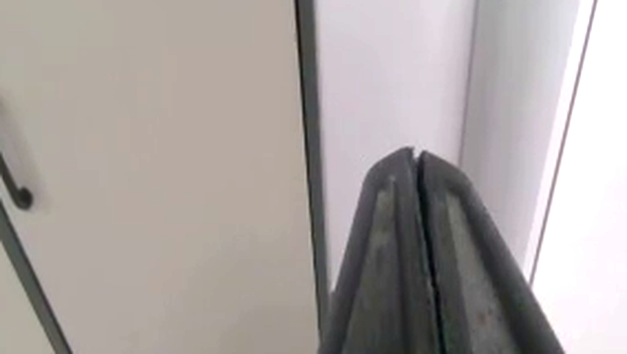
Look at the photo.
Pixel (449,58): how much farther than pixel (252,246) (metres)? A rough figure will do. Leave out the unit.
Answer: 0.21
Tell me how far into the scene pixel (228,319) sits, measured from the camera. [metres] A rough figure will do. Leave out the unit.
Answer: 0.61
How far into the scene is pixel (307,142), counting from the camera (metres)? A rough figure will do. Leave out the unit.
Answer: 0.49
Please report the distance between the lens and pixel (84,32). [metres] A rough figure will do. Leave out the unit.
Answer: 0.44
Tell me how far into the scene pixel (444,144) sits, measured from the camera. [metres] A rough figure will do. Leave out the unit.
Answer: 0.83
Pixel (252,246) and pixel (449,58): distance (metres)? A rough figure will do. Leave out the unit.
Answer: 0.33
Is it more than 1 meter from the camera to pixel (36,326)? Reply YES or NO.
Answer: NO
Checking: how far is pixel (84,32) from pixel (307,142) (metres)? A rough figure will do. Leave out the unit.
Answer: 0.16
